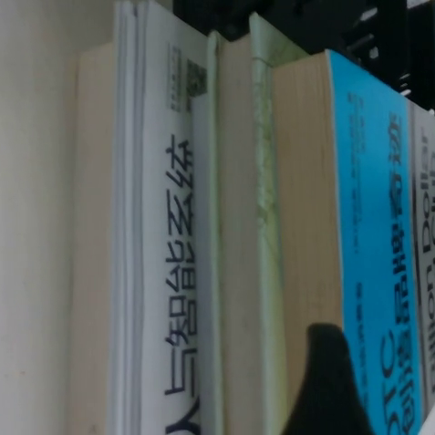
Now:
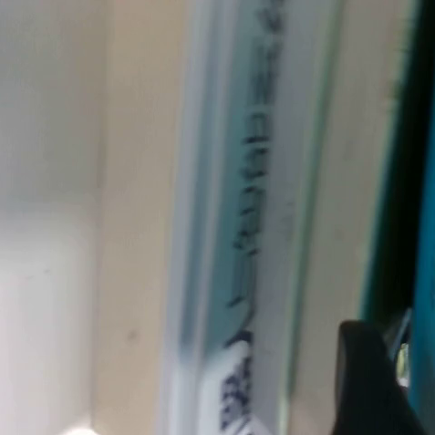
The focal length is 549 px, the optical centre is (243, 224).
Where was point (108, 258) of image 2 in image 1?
[78, 364]
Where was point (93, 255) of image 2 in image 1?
[67, 363]
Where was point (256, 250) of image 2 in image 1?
[192, 349]
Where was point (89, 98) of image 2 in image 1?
[65, 244]
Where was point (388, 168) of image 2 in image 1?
[270, 268]
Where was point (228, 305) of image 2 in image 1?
[167, 393]
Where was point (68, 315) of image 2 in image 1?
[44, 411]
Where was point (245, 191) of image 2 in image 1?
[176, 299]
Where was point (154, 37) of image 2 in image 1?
[104, 197]
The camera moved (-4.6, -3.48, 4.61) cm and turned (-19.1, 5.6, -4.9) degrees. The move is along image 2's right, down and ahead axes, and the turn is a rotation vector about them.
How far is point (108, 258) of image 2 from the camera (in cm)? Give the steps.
Same point in image 1: (78, 364)
Lens distortion: small
Corrected for the turn = (78, 364) rotated by (19.1, -5.6, 4.9) degrees = (18, 163)
Disparity in y = 163 − 258 = -95 px
Pixels from centre = 163 − 224 = -61 px
Depth = (focal length × move down − pixels from centre × move ahead) ÷ disparity = (549 × (-3.48) − (-61) × 4.61) ÷ (-95) = (-1910.52 − (-281.21)) ÷ (-95) = -1629.31 ÷ (-95) = 17.2 cm
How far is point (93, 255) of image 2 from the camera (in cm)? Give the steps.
Same point in image 1: (67, 363)
Lens distortion: small
Corrected for the turn = (67, 363) rotated by (19.1, -5.6, 4.9) degrees = (7, 161)
Disparity in y = 161 − 255 = -94 px
Pixels from centre = 161 − 224 = -63 px
Depth = (focal length × move down − pixels from centre × move ahead) ÷ disparity = (549 × (-3.48) − (-63) × 4.61) ÷ (-94) = (-1910.52 − (-290.43)) ÷ (-94) = -1620.09 ÷ (-94) = 17.2 cm
